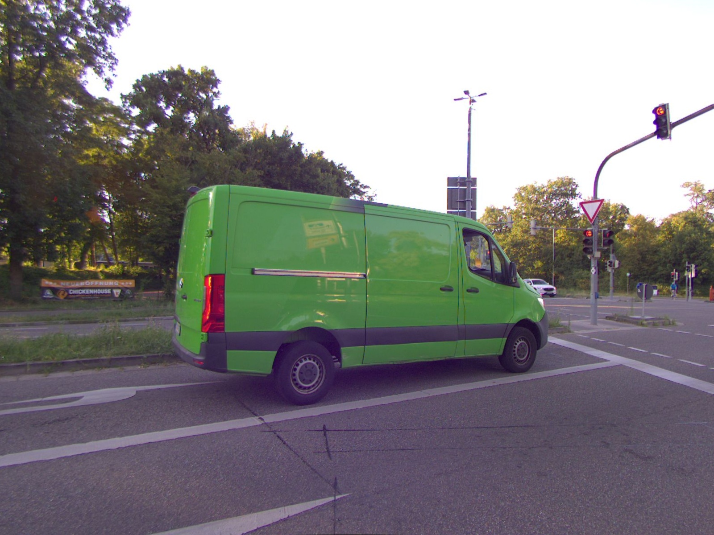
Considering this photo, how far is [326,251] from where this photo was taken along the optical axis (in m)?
5.10

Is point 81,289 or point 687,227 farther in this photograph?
point 687,227

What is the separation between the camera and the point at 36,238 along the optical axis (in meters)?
19.8

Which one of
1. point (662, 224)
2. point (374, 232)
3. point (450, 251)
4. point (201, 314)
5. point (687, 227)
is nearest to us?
point (201, 314)

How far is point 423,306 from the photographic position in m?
5.80

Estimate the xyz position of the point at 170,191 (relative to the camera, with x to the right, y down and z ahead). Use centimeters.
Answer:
(-1029, -402, 2422)

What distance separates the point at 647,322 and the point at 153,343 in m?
15.0

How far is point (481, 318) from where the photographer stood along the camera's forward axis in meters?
6.39

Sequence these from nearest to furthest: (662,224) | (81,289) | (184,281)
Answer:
(184,281) → (81,289) → (662,224)

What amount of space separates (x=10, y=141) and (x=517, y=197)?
7567cm

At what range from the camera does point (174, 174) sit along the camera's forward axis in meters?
24.8

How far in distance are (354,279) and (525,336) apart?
129 inches

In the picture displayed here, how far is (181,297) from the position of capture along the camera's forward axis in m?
4.83

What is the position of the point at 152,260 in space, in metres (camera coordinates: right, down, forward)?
(-11.07, -0.35, 23.65)

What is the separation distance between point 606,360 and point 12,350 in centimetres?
933

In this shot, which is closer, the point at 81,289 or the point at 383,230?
the point at 383,230

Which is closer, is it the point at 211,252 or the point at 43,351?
the point at 211,252

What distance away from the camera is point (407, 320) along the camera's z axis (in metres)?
5.63

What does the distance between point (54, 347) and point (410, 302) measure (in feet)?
17.5

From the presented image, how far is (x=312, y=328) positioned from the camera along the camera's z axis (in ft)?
17.1

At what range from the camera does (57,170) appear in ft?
73.3

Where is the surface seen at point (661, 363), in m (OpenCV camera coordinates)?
(5.17, 1.56, 7.50)

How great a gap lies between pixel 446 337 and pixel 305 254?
238cm
